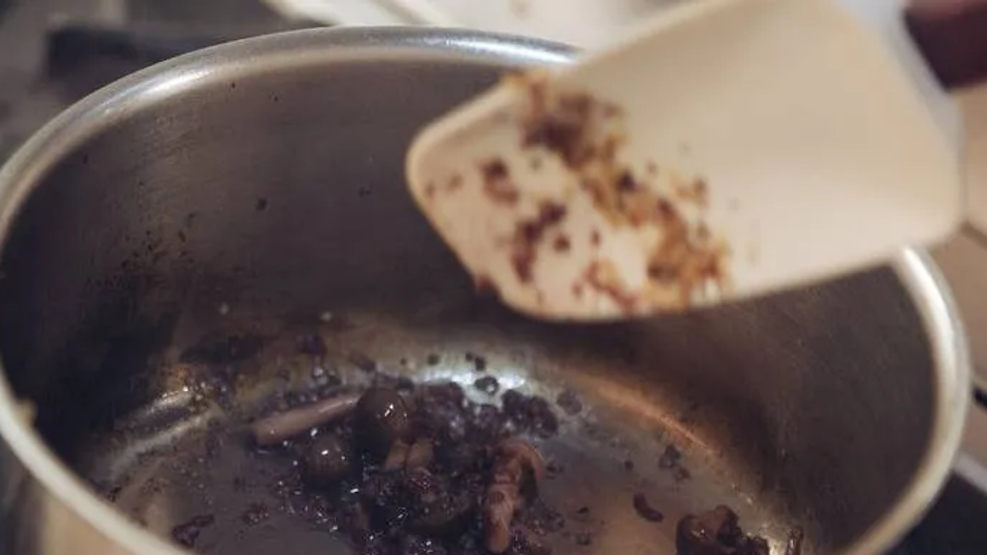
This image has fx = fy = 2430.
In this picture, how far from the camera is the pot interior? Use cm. 49.6
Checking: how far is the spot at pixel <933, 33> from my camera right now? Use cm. 37.3
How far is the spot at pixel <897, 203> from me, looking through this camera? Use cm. 38.3
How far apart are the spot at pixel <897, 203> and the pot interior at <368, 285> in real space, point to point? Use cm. 14.0
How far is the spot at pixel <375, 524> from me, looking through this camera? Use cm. 45.1
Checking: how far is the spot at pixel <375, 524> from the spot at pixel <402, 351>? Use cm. 6.3
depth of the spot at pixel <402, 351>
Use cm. 50.3
